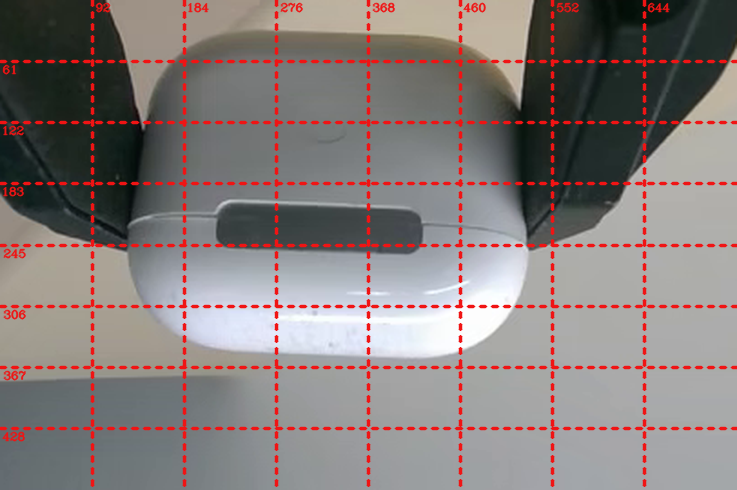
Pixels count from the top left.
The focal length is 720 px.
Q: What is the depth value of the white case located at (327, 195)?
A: 3.3 inches
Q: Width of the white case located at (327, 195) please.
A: 1.8 inches
